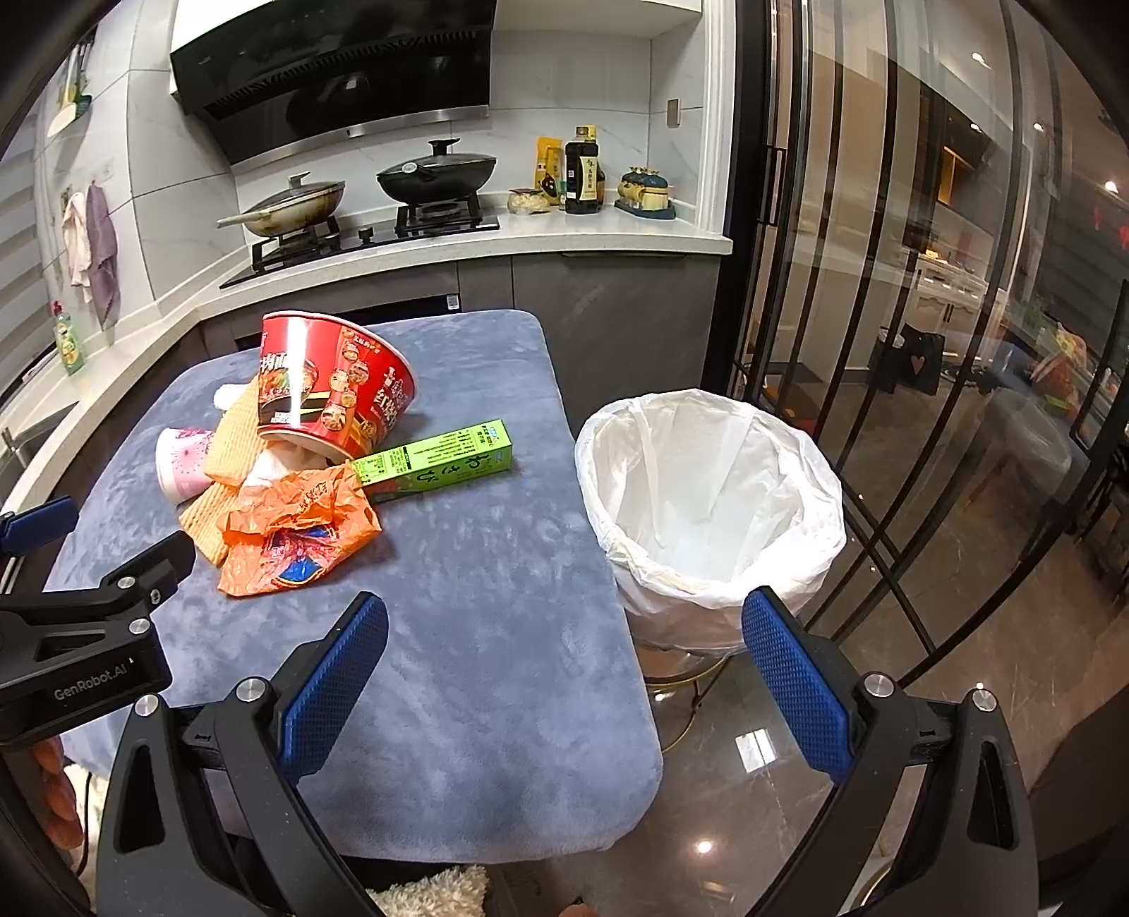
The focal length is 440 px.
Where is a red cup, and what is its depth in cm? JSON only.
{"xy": [354, 386], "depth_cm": 32.1}
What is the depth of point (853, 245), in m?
0.574
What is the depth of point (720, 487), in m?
0.508
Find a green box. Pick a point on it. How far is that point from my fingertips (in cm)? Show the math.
Where the fingertips would meet: pixel (571, 595), depth ≈ 12.9 cm
Green box: pixel (456, 456), depth ≈ 34.0 cm
Forward = object depth - fingertip depth = 34.0 - 12.9 = 21.1 cm
Right of the fingertips ≈ -8.9 cm
Down from the fingertips ≈ -5.0 cm
Straight-line distance = sqrt(forward^2 + right^2 + down^2) = sqrt(21.1^2 + (-8.9)^2 + (-5.0)^2) = 23.4 cm
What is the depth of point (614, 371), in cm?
110.8
